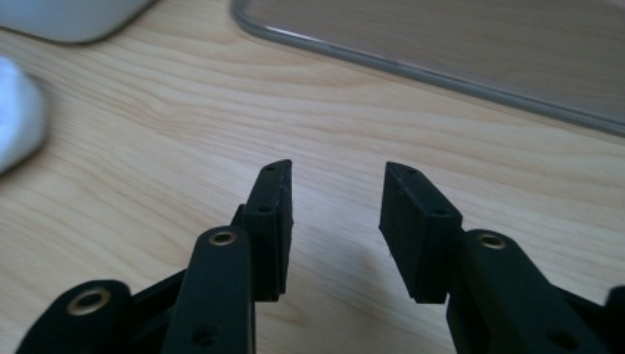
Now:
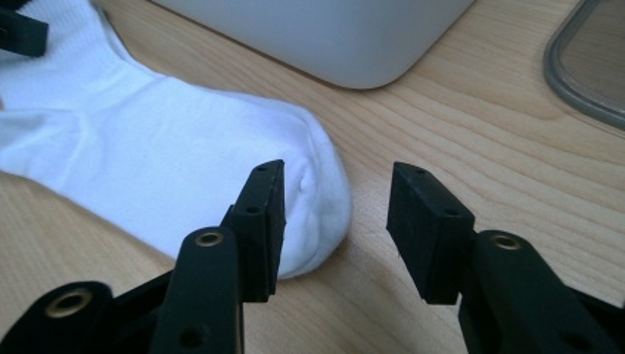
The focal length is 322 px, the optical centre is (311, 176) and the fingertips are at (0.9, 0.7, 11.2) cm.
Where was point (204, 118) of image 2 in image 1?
out of view
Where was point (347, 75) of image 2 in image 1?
[67, 30]
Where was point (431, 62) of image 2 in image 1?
[151, 16]
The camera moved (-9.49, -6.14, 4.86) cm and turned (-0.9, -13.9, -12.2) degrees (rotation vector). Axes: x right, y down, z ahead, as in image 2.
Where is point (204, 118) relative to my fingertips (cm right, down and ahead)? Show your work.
Same point in image 1: out of view, so can't triangulate
Estimated depth ≈ 16.4 cm
Right of the camera = (x - centre x) * depth / focal length = (204 - 311) * 16.4 / 322 = -5.4 cm
Down from the camera = (y - centre y) * depth / focal length = (118 - 176) * 16.4 / 322 = -3.0 cm
From the fingertips = (right, down, depth) - fingertips = (-5.4, -3.0, 16.4) - (0.9, 0.7, 11.2) = (-6.3, -3.7, 5.2) cm
Would the fingertips close on that exact spot? no
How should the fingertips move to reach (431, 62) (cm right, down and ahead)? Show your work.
Same point in image 1: (151, 16)
Lens distortion: small
Without the rotation = (151, 16) rotated by (0.9, 13.9, 12.2) degrees = (272, 1)
Shift in x = 272 - 431 = -159 px
Pixels from centre = 272 - 311 = -39 px
Depth = (focal length * move right - pixels from centre * move ahead) / shift = (322 * (-9.49) - (-39) * 4.86) / (-159) = (-3055.78 - (-189.54)) / (-159) = -2866.24 / (-159) = 18.0 cm
Right of the camera = (x - centre x) * depth / focal length = (431 - 311) * 18.0 / 322 = 6.7 cm
Down from the camera = (y - centre y) * depth / focal length = (62 - 176) * 18.0 / 322 = -6.4 cm
From the fingertips = (right, down, depth) - fingertips = (6.7, -6.4, 18.0) - (0.9, 0.7, 11.2) = (5.8, -7.1, 6.8) cm
Would the fingertips close on that exact spot? no
